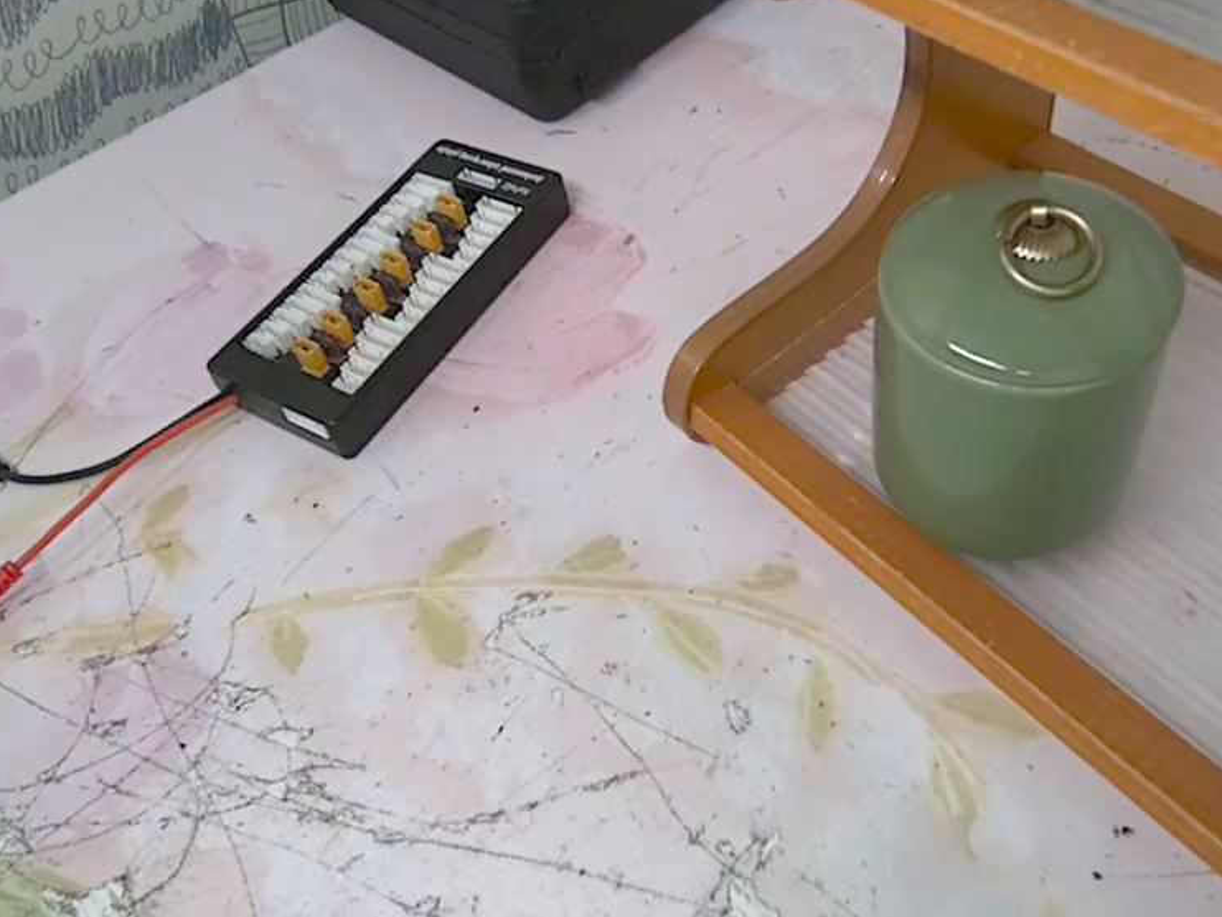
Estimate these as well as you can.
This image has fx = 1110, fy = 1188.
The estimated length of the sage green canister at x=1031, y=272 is 9.5cm.
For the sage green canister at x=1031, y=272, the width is 6.7cm.
